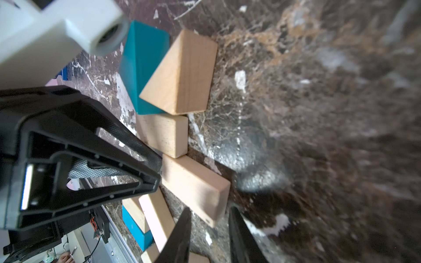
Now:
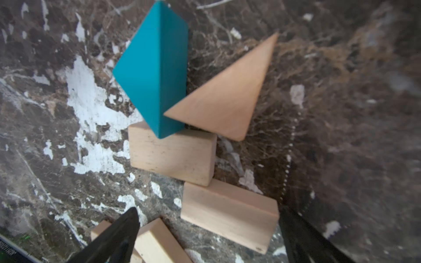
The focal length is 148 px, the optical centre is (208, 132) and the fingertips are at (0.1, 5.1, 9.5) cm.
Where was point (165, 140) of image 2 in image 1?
[151, 119]
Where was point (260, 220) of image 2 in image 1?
[207, 194]
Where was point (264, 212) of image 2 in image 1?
[210, 187]
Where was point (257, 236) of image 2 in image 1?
[206, 209]
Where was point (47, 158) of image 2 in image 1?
[108, 134]
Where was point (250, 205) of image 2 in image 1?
[200, 179]
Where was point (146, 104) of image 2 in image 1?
[133, 91]
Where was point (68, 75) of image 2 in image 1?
[117, 78]
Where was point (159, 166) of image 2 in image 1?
[149, 140]
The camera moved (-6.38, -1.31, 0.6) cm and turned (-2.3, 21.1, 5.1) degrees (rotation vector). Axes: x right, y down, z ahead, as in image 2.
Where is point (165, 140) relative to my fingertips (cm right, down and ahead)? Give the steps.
In image 1: (151, 119)
Lens distortion: small
Corrected for the turn = (151, 119) rotated by (2.3, -21.1, -5.1) degrees = (72, 118)
Disparity in x = 72 - 165 = -93 px
Pixels from centre = 72 - 208 = -136 px
Depth = (focal length × move right - pixels from centre × move ahead) / disparity = (148 × (-6.38) - (-136) × 0.6) / (-93) = (-944.24 - (-81.6)) / (-93) = -862.64 / (-93) = 9.3 cm
Right of the camera = (x - centre x) × depth / focal length = (165 - 208) × 9.3 / 148 = -2.7 cm
Down from the camera = (y - centre y) × depth / focal length = (140 - 132) × 9.3 / 148 = 0.5 cm
From the fingertips = (right, down, depth) - fingertips = (-2.7, 0.5, 9.3) - (0.1, 5.1, 9.5) = (-2.8, -4.6, -0.2) cm
Between the fingers? no
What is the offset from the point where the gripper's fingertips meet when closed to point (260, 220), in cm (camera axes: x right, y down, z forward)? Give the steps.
In image 1: (207, 194)
Lens distortion: small
Corrected for the turn = (207, 194) rotated by (2.3, -21.1, -5.1) degrees = (156, 193)
Disparity in x = 156 - 260 = -104 px
Pixels from centre = 156 - 208 = -52 px
Depth = (focal length × move right - pixels from centre × move ahead) / disparity = (148 × (-6.38) - (-52) × 0.6) / (-104) = (-944.24 - (-31.2)) / (-104) = -913.04 / (-104) = 8.8 cm
Right of the camera ≈ 3.1 cm
Down from the camera ≈ 4.9 cm
From the fingertips = (right, down, depth) - fingertips = (3.1, 4.9, 8.8) - (0.1, 5.1, 9.5) = (3.0, -0.2, -0.7) cm
Between the fingers? maybe
